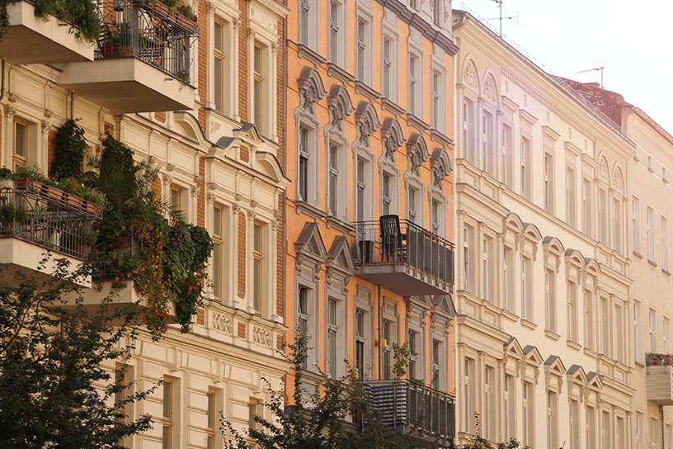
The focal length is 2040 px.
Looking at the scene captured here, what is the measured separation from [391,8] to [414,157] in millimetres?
3592

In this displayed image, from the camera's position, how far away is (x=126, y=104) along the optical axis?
33817 mm

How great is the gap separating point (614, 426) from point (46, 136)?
34.1m

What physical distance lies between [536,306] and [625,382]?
8655 mm

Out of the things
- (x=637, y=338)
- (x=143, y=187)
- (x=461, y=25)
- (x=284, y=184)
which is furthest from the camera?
(x=637, y=338)

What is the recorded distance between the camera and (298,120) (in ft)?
139

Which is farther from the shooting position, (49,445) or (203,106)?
(203,106)

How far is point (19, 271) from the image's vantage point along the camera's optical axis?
28222mm

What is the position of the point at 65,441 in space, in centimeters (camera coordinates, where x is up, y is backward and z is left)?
(-250, -2355, 312)

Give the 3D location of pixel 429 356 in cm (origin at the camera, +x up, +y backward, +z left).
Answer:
(-315, -4893, -222)

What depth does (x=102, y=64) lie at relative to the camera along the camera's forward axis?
106ft

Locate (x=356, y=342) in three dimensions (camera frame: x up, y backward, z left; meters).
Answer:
(-2.62, -45.19, -0.45)

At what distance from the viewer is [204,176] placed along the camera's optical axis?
3800 cm

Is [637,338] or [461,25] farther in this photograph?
[637,338]

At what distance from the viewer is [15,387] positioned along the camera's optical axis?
924 inches

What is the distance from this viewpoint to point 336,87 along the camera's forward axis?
44.3 m

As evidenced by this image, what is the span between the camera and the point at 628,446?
6374 cm

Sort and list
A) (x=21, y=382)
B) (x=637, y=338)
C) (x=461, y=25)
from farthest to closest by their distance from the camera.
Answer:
(x=637, y=338)
(x=461, y=25)
(x=21, y=382)

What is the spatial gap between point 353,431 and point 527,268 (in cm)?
1505

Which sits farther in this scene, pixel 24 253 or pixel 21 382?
pixel 24 253

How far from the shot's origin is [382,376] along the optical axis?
46.3m

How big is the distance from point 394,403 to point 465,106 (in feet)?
39.0

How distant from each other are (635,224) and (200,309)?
1280 inches
